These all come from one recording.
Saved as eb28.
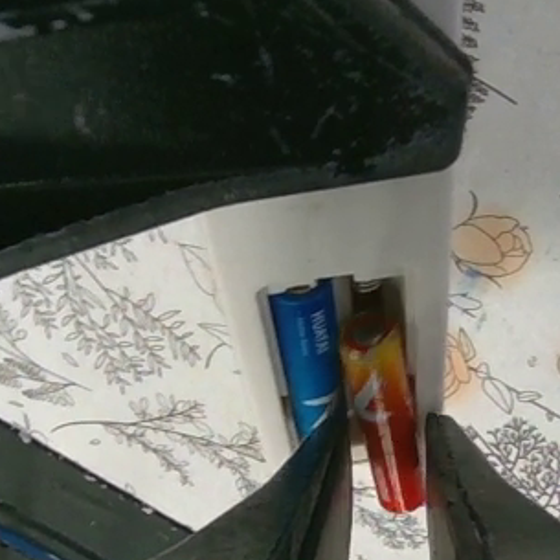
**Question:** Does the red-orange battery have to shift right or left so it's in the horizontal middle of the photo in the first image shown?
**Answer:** Left

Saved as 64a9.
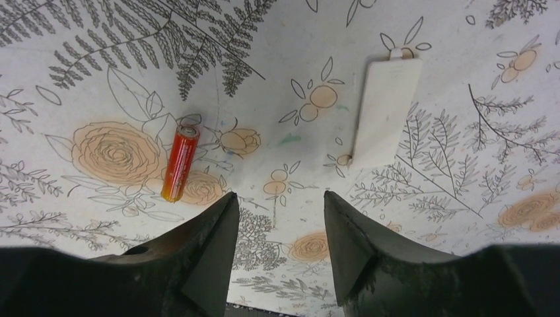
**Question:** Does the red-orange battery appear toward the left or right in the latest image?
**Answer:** Left

